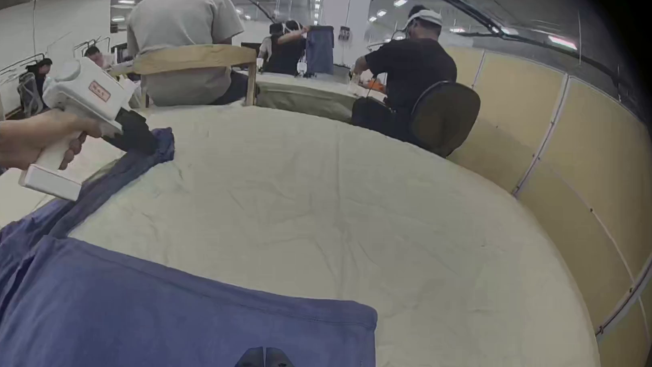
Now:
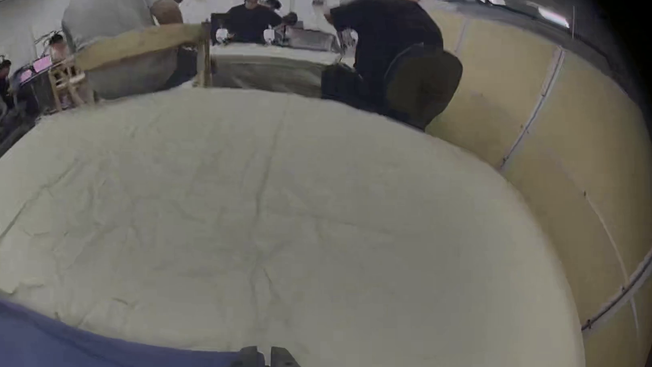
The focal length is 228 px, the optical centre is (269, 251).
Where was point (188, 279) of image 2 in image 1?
[291, 241]
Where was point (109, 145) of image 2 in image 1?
[180, 138]
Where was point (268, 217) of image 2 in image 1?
[347, 205]
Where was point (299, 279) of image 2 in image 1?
[381, 250]
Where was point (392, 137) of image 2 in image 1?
[425, 161]
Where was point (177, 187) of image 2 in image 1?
[263, 175]
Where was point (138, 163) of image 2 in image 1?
[217, 154]
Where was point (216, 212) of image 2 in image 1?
[304, 197]
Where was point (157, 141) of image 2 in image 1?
[231, 140]
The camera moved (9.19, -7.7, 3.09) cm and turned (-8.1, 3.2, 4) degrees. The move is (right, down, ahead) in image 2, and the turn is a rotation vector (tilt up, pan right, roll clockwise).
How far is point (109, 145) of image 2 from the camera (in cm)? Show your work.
Match in image 1: (180, 138)
Lens distortion: too large to triangulate
Depth by eye ≈ 37.0 cm
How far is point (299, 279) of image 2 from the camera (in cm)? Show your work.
Match in image 1: (381, 250)
Lens distortion: too large to triangulate
Depth by eye ≈ 23.5 cm
